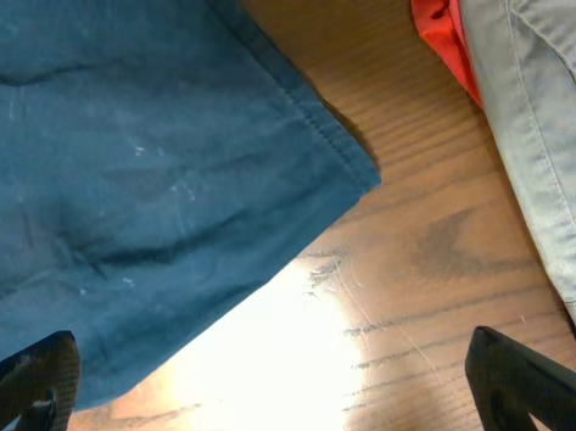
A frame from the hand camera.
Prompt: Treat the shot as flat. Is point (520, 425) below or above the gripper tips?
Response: Below.

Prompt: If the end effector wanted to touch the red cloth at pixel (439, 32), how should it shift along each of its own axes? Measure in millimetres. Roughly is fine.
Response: Right by 84 millimeters, then up by 74 millimeters, then forward by 145 millimeters.

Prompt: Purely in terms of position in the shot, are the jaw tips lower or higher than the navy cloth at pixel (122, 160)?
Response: Lower.

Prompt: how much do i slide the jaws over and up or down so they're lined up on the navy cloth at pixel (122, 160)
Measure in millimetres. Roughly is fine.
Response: Left by 84 millimeters, then up by 8 millimeters.

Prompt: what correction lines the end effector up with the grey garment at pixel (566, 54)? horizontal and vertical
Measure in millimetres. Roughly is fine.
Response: Right by 138 millimeters, then up by 65 millimeters.

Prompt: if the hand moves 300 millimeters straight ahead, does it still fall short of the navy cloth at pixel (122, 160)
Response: No.

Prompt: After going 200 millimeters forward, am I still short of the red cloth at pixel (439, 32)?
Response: No.

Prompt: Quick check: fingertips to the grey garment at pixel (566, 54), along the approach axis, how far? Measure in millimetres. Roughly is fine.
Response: 126 millimeters.

